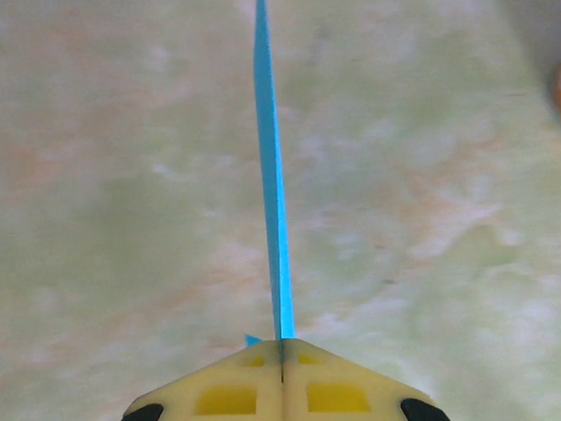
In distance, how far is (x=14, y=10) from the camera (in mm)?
203

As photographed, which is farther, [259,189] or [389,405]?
[259,189]

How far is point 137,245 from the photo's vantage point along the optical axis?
19.9cm

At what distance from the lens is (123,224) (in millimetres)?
199

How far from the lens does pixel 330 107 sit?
21.1 cm

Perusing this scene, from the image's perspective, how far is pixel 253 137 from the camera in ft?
0.680

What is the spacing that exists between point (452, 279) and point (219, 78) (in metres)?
0.166

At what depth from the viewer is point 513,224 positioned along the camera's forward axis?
214mm

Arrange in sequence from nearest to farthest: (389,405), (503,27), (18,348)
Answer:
(389,405) → (18,348) → (503,27)

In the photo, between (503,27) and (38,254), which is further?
(503,27)

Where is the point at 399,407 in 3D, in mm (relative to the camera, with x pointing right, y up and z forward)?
(19, -32, 62)

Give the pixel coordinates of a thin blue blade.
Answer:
(272,168)

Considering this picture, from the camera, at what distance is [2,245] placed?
194 millimetres

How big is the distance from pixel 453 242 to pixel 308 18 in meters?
0.147

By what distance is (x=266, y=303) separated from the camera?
0.660 ft

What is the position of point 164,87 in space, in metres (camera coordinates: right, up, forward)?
(-0.062, 0.066, 0.206)

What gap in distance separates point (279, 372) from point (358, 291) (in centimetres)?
13.8

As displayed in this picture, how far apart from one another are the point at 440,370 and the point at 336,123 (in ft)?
0.468
